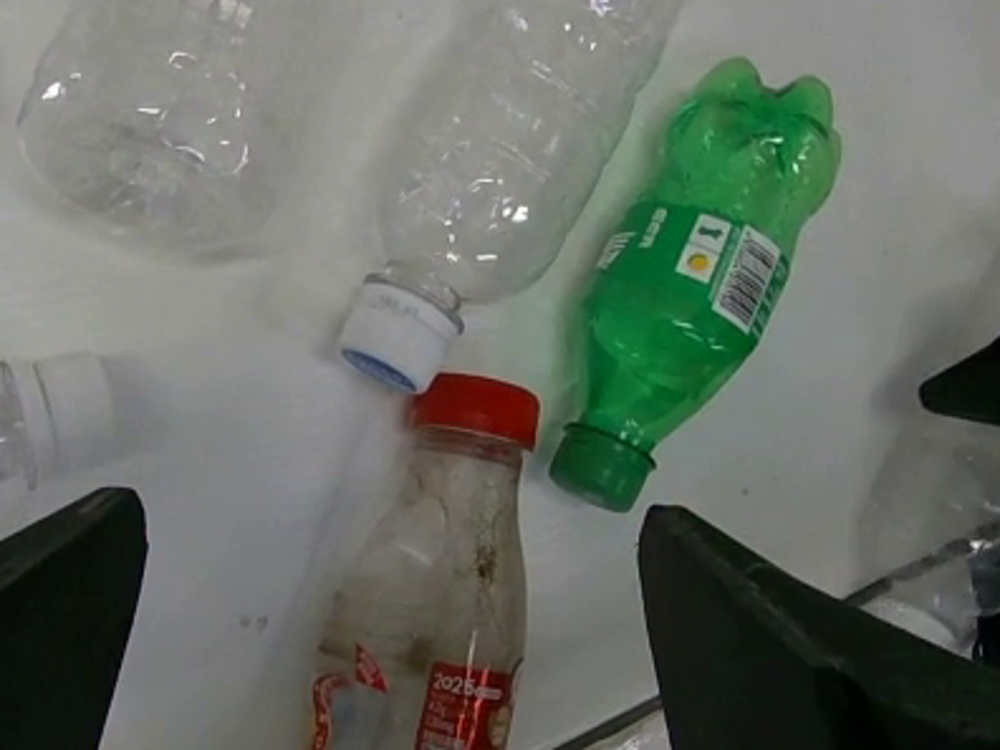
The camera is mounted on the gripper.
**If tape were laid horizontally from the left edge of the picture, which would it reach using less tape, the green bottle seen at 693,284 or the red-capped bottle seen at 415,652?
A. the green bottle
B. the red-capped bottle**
B

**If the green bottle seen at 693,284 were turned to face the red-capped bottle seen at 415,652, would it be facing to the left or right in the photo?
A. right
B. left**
B

